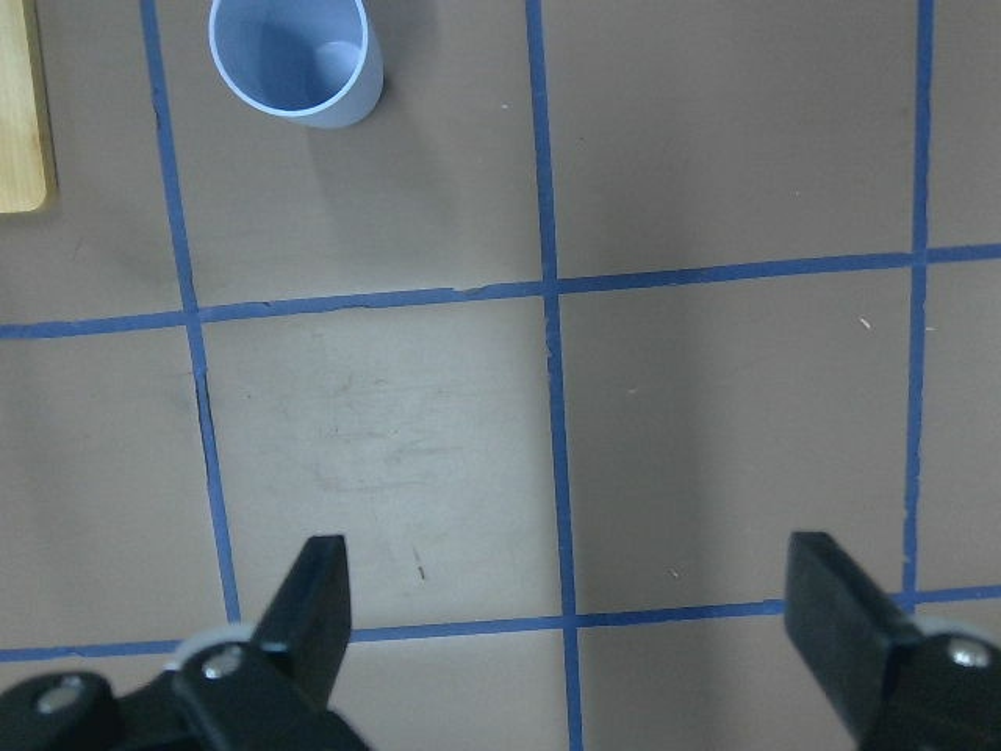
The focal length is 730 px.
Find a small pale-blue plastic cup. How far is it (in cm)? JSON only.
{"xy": [297, 58], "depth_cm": 43.8}
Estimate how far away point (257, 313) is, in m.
0.476
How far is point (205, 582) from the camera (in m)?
0.502
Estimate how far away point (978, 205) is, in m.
0.466
